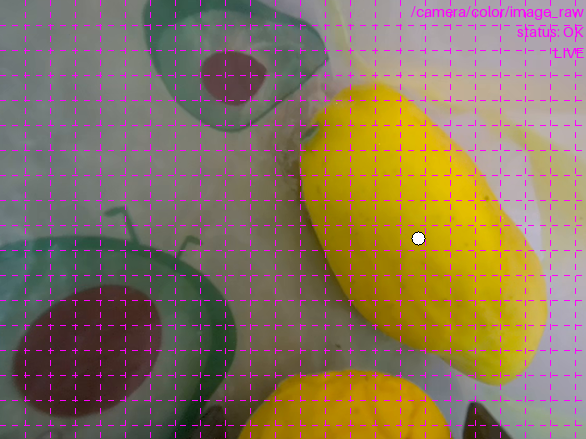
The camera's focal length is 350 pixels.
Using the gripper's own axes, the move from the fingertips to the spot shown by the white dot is 2.0cm to the right, 4.5cm up and 1.5cm forward.
